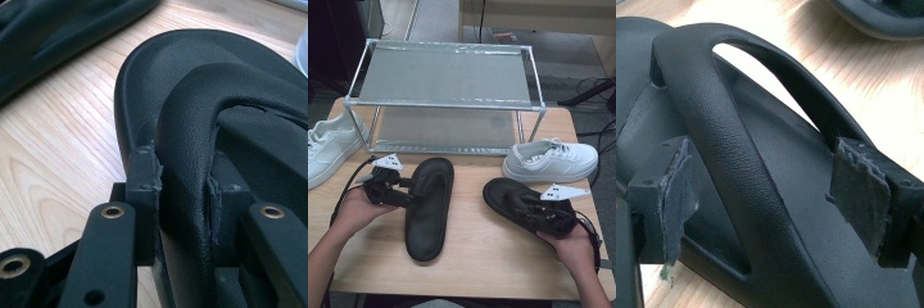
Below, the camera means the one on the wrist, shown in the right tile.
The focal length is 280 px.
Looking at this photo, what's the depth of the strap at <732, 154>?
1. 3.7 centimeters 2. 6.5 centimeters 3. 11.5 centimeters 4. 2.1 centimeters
3. 11.5 centimeters
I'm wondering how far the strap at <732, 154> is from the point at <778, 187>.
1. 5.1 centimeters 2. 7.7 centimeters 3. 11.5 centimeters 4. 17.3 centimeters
1. 5.1 centimeters
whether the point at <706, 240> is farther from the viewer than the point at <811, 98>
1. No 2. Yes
1. No
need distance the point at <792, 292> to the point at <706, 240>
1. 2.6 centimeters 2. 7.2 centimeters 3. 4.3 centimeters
3. 4.3 centimeters
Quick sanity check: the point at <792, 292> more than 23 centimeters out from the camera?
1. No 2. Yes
1. No
